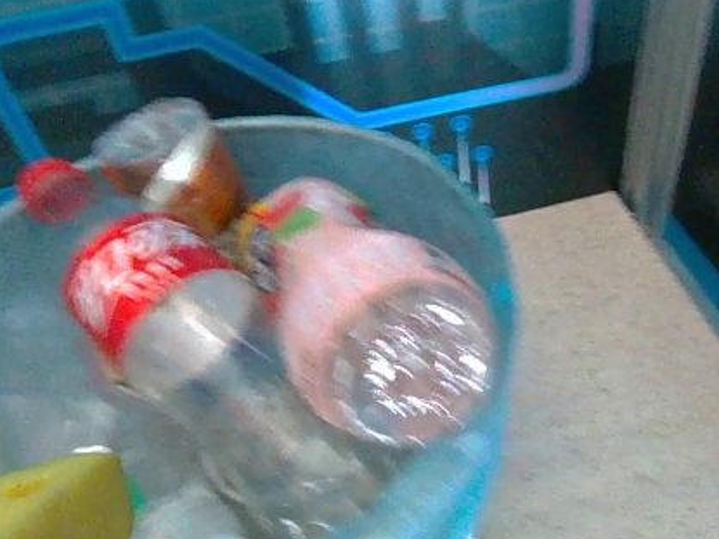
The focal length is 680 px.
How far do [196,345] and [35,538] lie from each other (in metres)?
0.183

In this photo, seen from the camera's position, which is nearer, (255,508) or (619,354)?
(255,508)

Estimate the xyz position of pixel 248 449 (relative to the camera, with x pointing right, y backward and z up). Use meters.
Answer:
(-0.038, -0.240, -0.062)

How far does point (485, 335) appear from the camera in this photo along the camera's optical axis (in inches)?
8.33

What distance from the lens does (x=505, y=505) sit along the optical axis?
1.607 feet

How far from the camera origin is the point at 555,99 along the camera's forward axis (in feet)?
2.000

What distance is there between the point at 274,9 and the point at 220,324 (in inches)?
13.29

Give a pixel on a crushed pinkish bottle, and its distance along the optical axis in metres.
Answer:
(378, 335), 0.203 metres

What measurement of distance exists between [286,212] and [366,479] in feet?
0.389

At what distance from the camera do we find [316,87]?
567 mm

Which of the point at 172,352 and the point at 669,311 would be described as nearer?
the point at 172,352

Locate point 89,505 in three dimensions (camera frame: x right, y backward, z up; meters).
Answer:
(-0.033, -0.088, -0.029)

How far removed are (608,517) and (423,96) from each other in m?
0.367

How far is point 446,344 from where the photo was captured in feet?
0.678

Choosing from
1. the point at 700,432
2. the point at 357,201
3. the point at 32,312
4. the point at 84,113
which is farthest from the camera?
the point at 84,113

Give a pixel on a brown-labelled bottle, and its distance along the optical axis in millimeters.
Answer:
(182, 160), 324 millimeters

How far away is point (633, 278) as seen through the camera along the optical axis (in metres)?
0.614

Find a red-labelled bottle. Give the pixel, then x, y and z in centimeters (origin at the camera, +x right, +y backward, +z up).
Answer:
(137, 290), at (-8.5, -26.9, -0.8)

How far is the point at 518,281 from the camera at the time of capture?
0.635 m

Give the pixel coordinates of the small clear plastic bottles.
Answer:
[234, 394]

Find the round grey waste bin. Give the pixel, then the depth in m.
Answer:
[449,494], 0.212 m

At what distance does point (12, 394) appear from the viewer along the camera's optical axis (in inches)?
12.31
